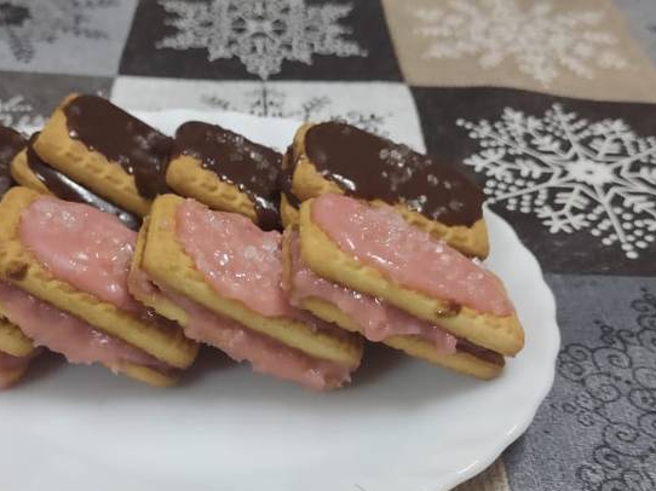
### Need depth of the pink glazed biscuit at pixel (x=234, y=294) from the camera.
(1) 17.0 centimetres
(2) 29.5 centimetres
2

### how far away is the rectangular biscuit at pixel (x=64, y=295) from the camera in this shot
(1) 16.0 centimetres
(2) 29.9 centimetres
2

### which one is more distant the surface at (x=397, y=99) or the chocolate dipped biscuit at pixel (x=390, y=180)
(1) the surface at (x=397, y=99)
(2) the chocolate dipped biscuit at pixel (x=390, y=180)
1

